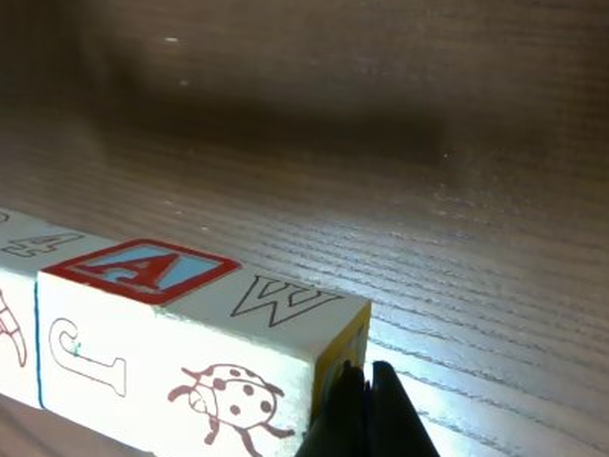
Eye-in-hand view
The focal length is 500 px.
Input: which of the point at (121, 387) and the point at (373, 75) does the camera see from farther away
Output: the point at (373, 75)
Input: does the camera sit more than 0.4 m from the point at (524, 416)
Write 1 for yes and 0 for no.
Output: 0
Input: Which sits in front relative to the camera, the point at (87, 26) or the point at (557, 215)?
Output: the point at (557, 215)
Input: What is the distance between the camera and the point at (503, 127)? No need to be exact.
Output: 0.16 m
